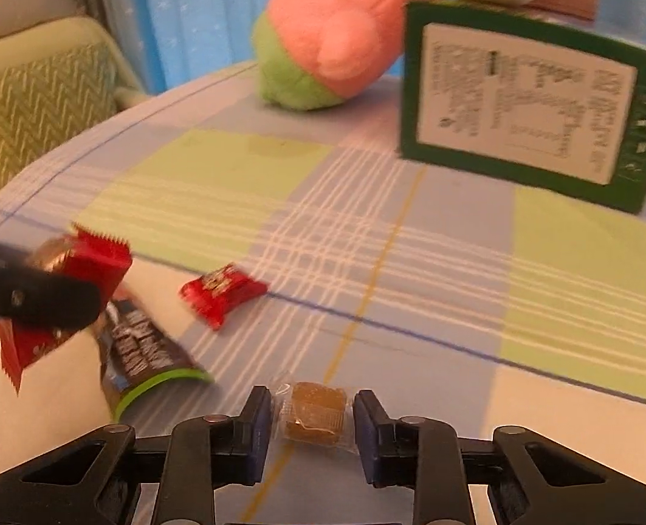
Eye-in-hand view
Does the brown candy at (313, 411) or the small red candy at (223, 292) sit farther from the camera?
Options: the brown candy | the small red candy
the small red candy
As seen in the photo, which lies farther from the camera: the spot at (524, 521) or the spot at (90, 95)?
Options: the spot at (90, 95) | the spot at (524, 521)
the spot at (90, 95)
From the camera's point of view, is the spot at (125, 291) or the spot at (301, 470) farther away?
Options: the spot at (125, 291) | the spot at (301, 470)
the spot at (125, 291)
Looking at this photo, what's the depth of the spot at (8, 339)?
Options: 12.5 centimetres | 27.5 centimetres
12.5 centimetres
